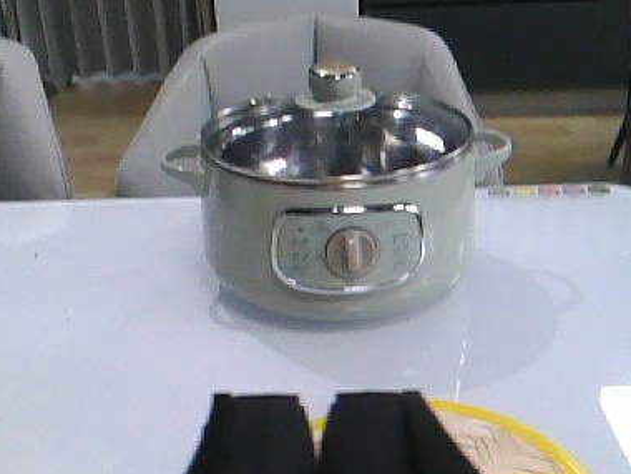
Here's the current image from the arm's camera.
Operator: what's the gap in depth from the surface at (324, 143) to the surface at (118, 258)
No need to be exact.
Robot: Something like 0.14m.
Operator: Given the surface at (268, 381) and the surface at (362, 42), return the one closer to the camera.
Robot: The surface at (268, 381) is closer.
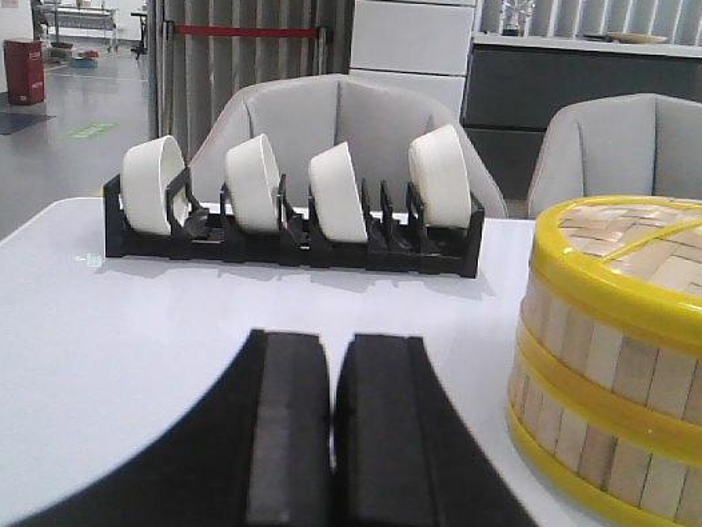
Operator: what's the gap in depth from the surface at (565, 250) to the surface at (272, 246)
No need to be exact.
Robot: Something like 0.31m.
Operator: Given the surface at (311, 280) and the surface at (284, 326), return the one closer to the camera.
Robot: The surface at (284, 326) is closer.
